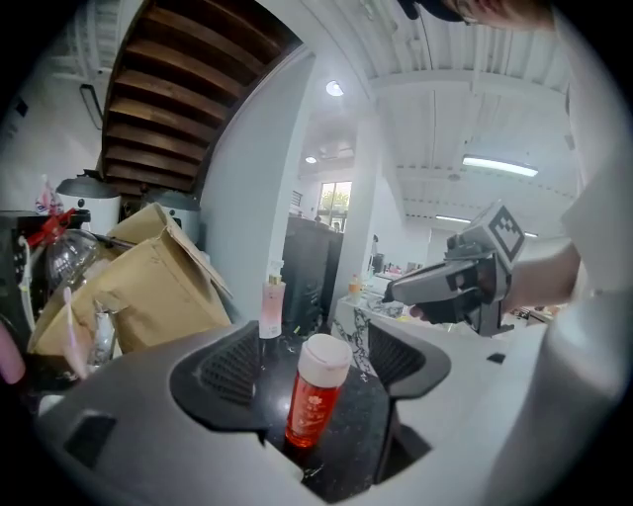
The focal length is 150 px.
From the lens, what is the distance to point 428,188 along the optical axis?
2.920m

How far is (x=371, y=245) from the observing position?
1.429 meters

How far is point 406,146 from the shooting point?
1.908 meters

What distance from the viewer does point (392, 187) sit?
3.081m

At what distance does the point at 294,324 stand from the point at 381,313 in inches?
29.93

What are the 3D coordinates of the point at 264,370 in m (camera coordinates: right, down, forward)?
(-0.123, 0.302, 0.299)

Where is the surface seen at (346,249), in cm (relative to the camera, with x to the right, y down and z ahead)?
(31.6, 0.6, 143.6)

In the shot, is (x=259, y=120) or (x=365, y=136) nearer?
(x=259, y=120)

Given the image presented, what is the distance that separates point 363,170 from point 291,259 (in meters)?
1.134

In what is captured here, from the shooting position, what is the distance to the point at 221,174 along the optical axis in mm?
1334

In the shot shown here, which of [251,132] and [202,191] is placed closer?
[251,132]

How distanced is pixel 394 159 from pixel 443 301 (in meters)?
3.155

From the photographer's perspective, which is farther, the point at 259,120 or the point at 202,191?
the point at 202,191

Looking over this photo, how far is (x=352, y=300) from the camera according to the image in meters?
1.030

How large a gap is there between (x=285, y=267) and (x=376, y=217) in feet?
3.377

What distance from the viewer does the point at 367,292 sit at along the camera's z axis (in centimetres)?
131.1

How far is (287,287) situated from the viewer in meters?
1.041

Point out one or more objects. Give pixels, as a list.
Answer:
- bottle (315, 390)
